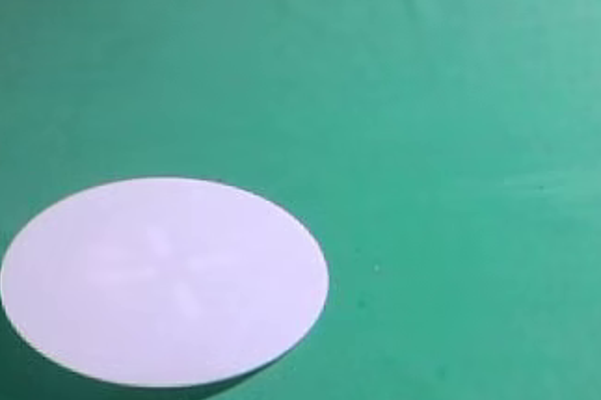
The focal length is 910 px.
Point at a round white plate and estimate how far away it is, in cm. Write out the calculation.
Pixel: (147, 281)
Edge pixels: (0, 282), (328, 282)
Apparent span = 328 − 0 = 328 px
True span ≈ 11.7 cm
Distance from the camera = focal length × true span ÷ apparent span = 910 × 11.7 ÷ 328 = 32.5 cm
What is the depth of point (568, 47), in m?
0.504
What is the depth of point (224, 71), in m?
0.484
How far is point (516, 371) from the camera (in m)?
0.314
